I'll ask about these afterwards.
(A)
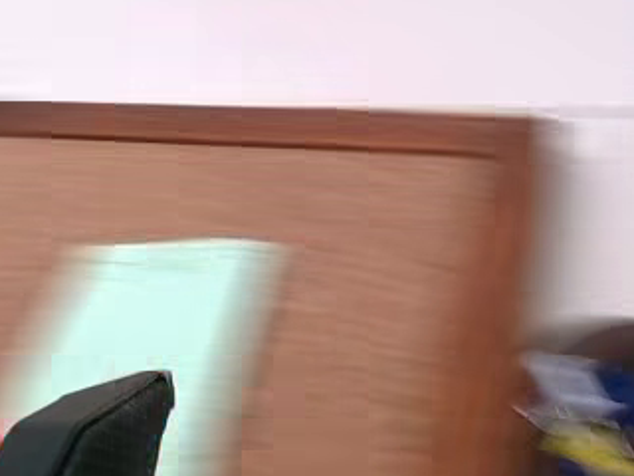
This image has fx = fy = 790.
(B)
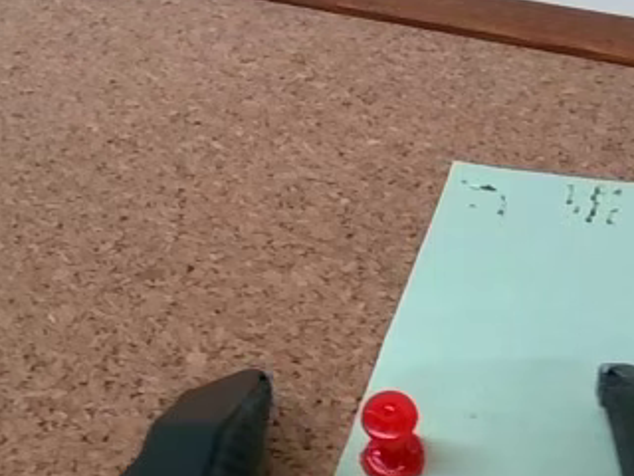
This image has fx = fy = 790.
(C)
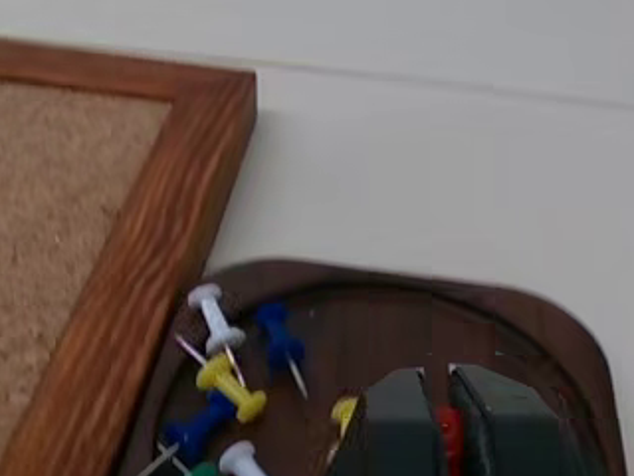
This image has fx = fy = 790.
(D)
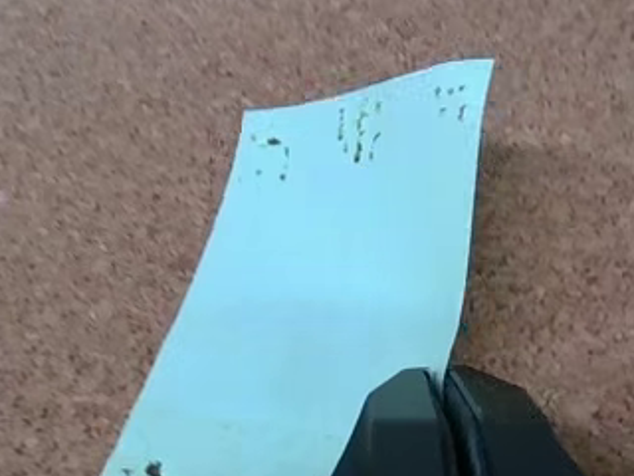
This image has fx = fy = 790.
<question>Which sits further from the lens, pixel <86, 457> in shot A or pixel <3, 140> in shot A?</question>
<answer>pixel <3, 140> in shot A</answer>
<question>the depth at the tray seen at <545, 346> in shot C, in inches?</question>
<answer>6.2</answer>
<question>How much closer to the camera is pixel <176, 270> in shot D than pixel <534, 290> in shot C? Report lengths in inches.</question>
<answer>2.1</answer>
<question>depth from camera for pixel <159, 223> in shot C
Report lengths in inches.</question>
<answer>6.8</answer>
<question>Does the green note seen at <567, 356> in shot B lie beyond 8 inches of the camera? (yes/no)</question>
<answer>No</answer>
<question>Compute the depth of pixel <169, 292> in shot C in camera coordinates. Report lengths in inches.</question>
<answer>6.2</answer>
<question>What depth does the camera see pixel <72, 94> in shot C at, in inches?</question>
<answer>8.3</answer>
